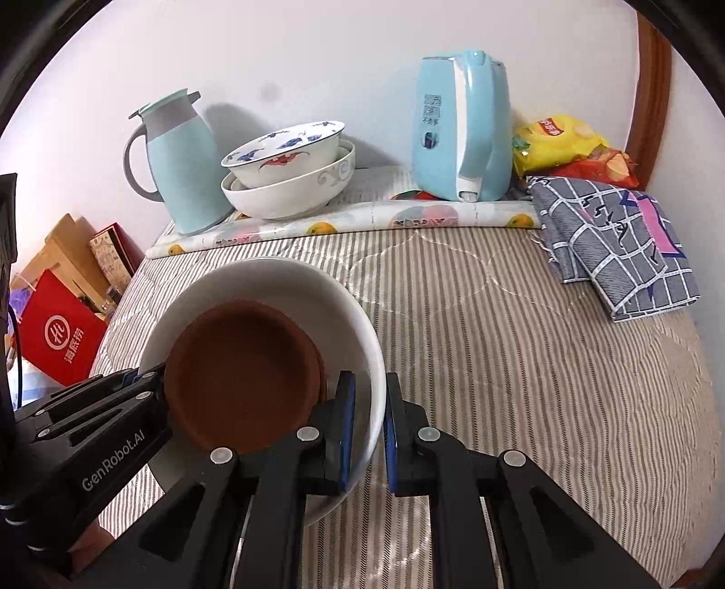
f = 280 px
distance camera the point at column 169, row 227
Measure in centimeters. 43.0
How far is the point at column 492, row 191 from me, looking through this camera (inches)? 12.3
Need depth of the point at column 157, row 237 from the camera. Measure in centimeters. 55.3
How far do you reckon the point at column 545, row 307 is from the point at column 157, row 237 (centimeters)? 81.0
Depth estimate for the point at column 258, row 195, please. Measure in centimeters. 28.6
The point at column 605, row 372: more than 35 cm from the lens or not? No.
